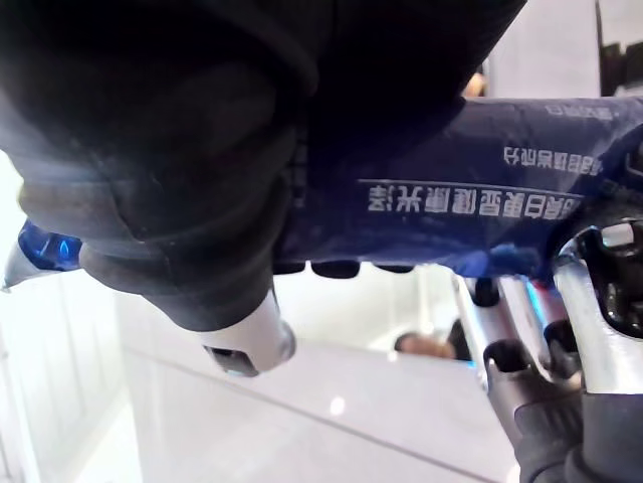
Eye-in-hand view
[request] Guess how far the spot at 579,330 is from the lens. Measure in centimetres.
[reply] 10.1 centimetres.
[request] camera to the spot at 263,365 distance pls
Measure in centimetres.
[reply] 10.2 centimetres.
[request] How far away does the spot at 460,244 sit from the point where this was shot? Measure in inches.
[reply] 3.8 inches.
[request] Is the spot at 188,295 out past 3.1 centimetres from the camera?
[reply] Yep.
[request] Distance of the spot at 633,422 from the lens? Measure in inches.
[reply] 3.2 inches.
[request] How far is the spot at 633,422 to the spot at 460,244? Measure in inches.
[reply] 2.6 inches.
